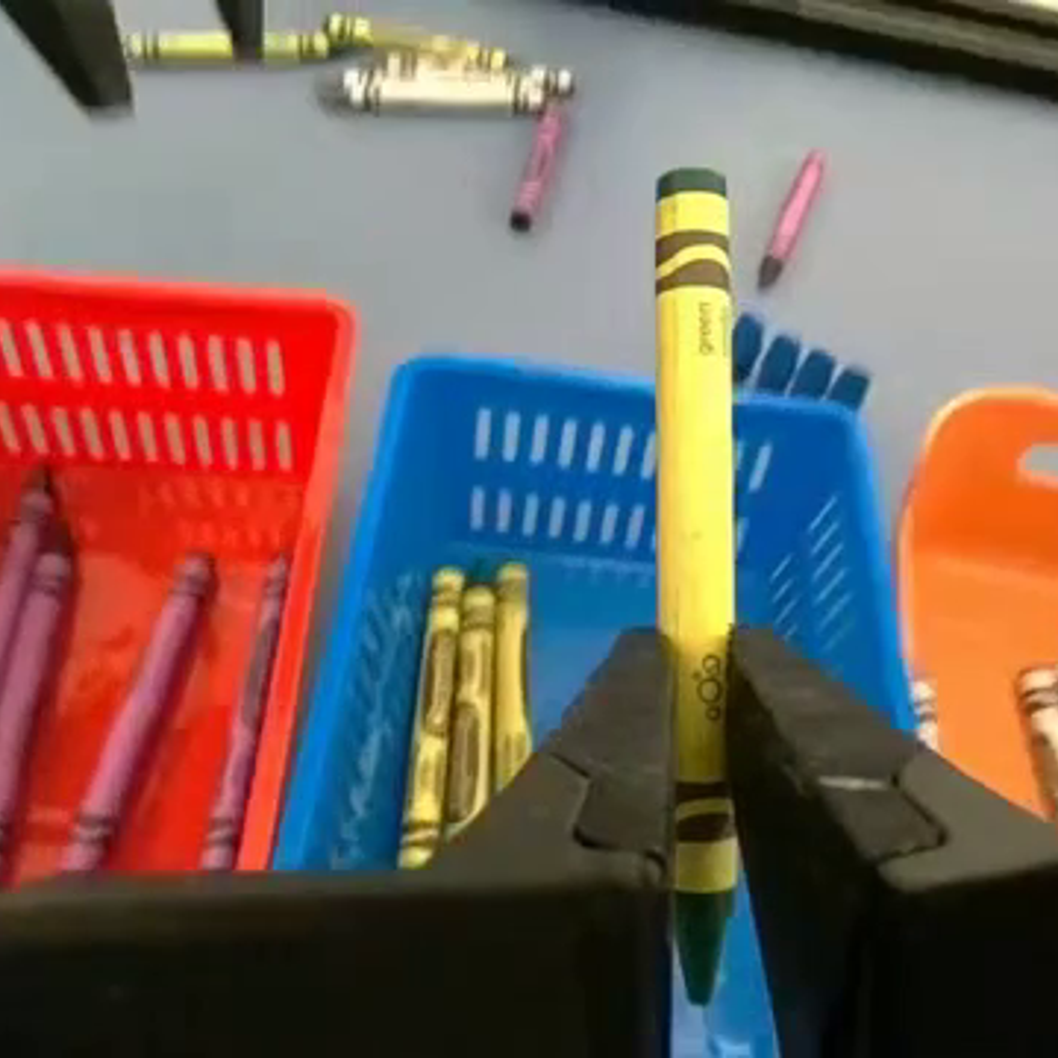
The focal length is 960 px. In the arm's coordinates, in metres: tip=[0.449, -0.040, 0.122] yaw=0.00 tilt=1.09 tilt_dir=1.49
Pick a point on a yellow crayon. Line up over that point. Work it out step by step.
Yellow crayon: pixel (689, 192)
Spot straight below the gripper: (572, 992)
Gap right in the image ≈ -0.008 m (measured parallel to the ground, though from here the point appears right of the landing spot)
Gap up in the image ≈ 0.042 m
Image right, in the arm's axes = (cos(yaw), sin(yaw)) = (cos(0.00), sin(0.00)) = (1.000, 0.000)
Image up, in the arm's axes = (-sin(yaw), cos(yaw)) = (0.000, 1.000)
Move = gap right * image right + gap up * image up = -0.008 * (1.000, 0.000) + 0.042 * (0.000, 1.000) = (-0.008, 0.042) m
Target = tip + move = (0.449, -0.040) + (-0.008, 0.042) = (0.441, 0.002) m
Length of the move = sqrt((-0.008)^2 + 0.042^2) = 0.043 m
Lined up to begin with (within 0.02 m)? 0.043 >= 0.02, so no
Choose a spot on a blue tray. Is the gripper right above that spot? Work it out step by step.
Blue tray: pixel (512, 471)
Spot straight below the gripper: (572, 992)
Gap right in the image ≈ -0.023 m
Gap up in the image ≈ 0.115 m
Image right, in the arm's axes = (cos(yaw), sin(yaw)) = (cos(0.00), sin(0.00)) = (1.000, 0.000)
Image up, in the arm's axes = (-sin(yaw), cos(yaw)) = (0.000, 1.000)
Move = gap right * image right + gap up * image up = -0.023 * (1.000, 0.000) + 0.115 * (0.000, 1.000) = (-0.023, 0.115) m
Target = tip + move = (0.449, -0.040) + (-0.023, 0.115) = (0.426, 0.075) m
Length of the move = sqrt((-0.023)^2 + 0.115^2) = 0.117 m
Lined up (within 0.02 m)? 0.117 >= 0.02, so no
